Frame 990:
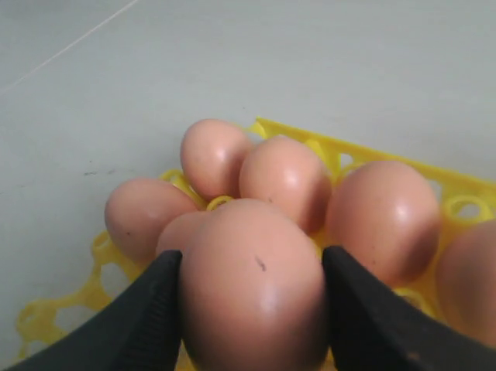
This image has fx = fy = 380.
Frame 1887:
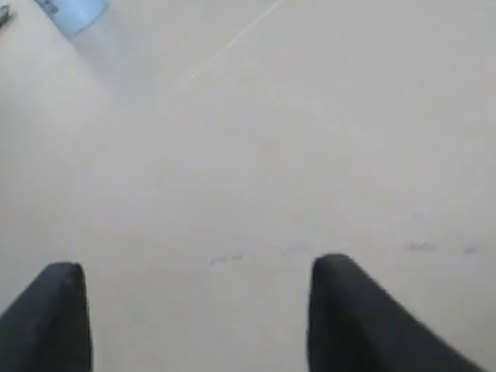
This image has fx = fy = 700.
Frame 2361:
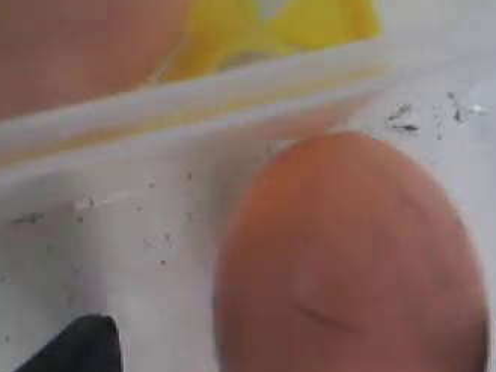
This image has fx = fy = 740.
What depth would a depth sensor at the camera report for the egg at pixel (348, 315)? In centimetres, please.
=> Estimated at 9.9 cm.
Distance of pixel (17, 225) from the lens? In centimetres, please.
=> 13.1 cm.
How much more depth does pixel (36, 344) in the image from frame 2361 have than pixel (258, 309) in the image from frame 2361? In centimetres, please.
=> Pixel (36, 344) in the image from frame 2361 is 2.5 cm farther back.
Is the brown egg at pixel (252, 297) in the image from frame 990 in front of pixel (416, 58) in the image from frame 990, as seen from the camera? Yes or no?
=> yes
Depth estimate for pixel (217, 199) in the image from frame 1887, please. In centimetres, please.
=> Depth: 49.2 cm.
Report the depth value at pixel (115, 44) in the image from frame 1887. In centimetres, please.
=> Maybe 88.0 cm.
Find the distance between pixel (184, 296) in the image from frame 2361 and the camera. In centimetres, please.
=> Pixel (184, 296) in the image from frame 2361 sits about 13.7 cm away.
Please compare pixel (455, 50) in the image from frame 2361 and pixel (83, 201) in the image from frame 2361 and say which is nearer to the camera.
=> That's pixel (83, 201) in the image from frame 2361.
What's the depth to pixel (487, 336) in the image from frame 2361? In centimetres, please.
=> 10.9 cm from the camera.
